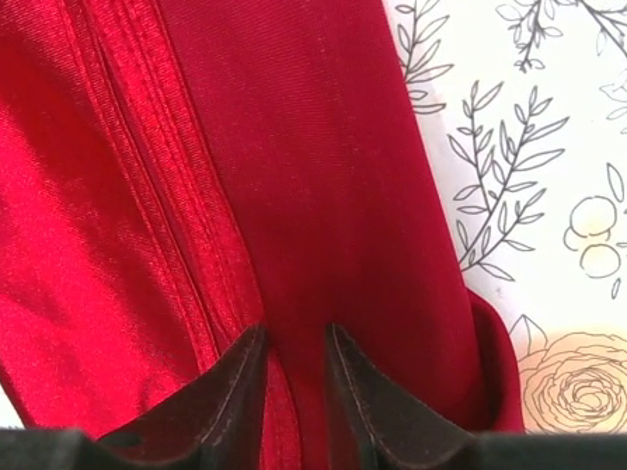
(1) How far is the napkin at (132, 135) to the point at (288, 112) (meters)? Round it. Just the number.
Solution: 0.04
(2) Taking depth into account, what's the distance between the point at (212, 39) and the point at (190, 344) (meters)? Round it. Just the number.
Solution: 0.08
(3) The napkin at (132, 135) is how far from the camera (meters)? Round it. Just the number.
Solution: 0.15
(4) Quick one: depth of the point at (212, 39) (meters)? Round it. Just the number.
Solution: 0.13
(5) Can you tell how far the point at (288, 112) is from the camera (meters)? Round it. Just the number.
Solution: 0.13
